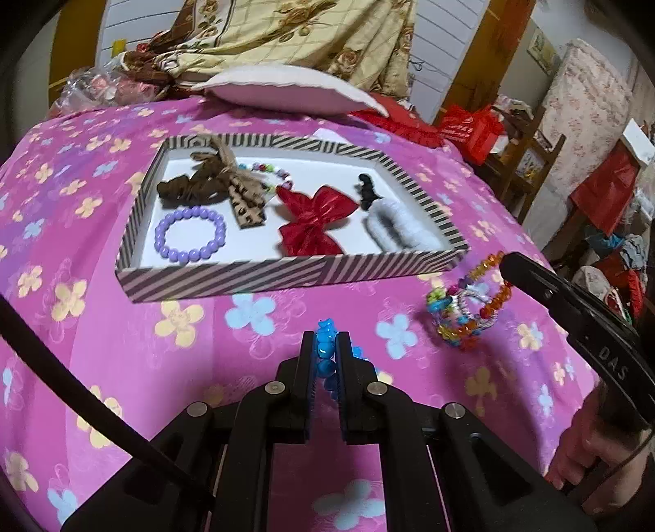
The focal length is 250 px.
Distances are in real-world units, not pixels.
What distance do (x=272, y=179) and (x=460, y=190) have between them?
0.450m

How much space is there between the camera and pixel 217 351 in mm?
145

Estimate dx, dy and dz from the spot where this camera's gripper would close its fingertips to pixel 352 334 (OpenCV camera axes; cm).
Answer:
(1.9, 1.0, 5.4)

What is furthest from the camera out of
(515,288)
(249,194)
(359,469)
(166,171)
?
(515,288)

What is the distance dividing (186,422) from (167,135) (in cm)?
44.4

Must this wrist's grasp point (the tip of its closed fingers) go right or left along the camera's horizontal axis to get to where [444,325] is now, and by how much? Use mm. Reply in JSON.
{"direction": "right", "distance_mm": 94}

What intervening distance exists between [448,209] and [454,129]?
99.3 cm

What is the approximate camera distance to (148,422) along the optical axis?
3.91 inches

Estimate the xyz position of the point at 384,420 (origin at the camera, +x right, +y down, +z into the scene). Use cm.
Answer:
(1.7, 4.5, 6.7)

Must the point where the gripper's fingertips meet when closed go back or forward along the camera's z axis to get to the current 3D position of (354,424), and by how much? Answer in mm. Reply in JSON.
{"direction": "back", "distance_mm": 64}

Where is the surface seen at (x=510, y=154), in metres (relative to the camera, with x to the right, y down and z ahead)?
(0.905, -0.604, 0.901)

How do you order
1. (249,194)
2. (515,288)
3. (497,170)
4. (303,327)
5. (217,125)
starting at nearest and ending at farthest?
1. (303,327)
2. (249,194)
3. (515,288)
4. (217,125)
5. (497,170)

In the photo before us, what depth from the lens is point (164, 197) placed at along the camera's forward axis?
192 millimetres

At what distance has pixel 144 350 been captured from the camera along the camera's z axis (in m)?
0.126

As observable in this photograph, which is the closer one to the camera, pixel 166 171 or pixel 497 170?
pixel 166 171

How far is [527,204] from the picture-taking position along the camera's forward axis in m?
1.075

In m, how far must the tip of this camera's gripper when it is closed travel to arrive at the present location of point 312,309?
0.060

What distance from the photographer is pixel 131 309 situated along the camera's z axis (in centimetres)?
13.8

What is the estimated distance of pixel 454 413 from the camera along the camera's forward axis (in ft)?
0.205

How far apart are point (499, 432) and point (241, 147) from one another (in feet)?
1.420

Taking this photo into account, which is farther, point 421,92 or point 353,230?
point 421,92

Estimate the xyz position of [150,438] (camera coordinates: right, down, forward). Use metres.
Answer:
(-0.101, 0.093, 0.093)

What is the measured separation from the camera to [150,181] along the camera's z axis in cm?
19.1

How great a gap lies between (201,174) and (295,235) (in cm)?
13.2

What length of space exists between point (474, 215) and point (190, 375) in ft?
1.709

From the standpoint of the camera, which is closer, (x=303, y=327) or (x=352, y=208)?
(x=303, y=327)

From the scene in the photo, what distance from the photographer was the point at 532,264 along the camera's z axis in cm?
11.5
